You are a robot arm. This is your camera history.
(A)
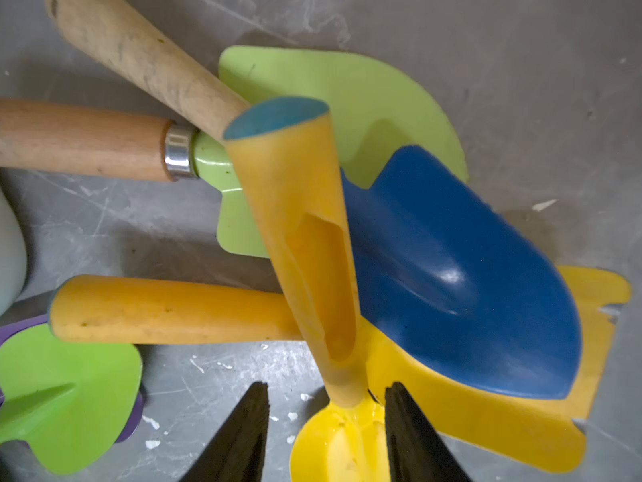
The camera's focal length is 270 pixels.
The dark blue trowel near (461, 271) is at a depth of 9 cm.
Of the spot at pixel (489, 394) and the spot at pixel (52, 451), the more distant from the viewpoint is the spot at pixel (52, 451).
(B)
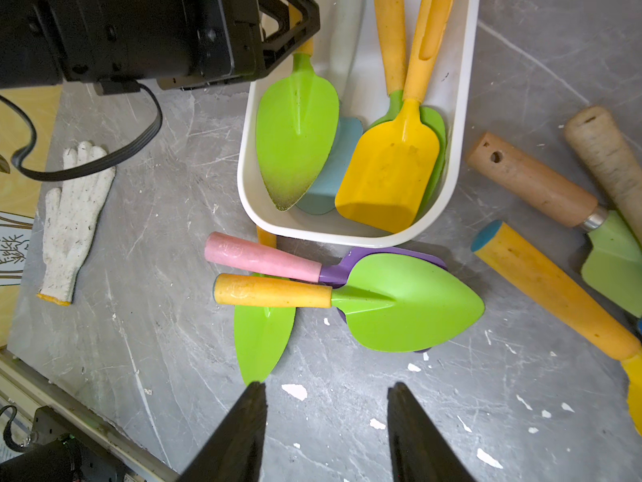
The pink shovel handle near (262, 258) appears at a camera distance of 23 cm.
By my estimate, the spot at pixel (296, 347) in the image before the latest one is 13 cm from the camera.
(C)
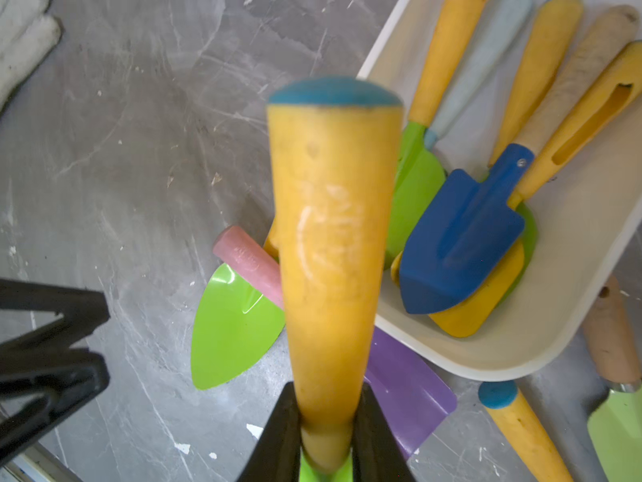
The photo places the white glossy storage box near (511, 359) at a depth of 15 cm.
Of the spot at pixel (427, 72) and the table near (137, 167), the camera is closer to the spot at pixel (427, 72).
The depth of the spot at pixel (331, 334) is 6 cm.
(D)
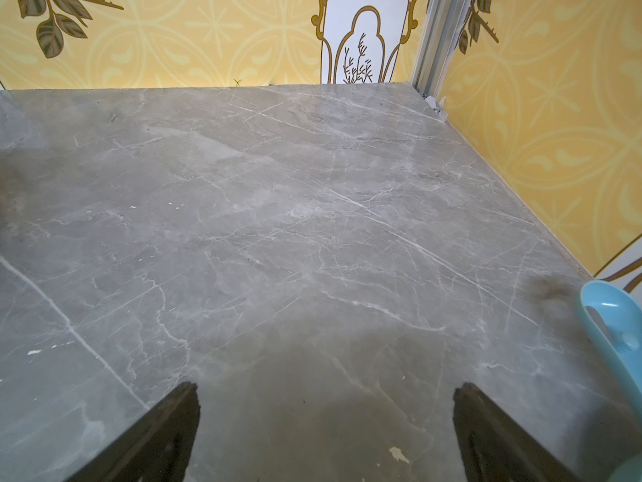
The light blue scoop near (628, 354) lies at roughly 15 cm from the camera.
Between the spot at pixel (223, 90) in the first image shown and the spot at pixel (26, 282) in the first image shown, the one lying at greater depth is the spot at pixel (26, 282) in the first image shown.
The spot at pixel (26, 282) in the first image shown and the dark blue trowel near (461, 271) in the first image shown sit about 21 cm from each other.
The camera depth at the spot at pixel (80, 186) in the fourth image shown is 24 cm.
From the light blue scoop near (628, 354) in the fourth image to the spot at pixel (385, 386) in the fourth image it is 14 cm.
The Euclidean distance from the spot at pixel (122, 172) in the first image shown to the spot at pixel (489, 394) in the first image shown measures 16 cm.
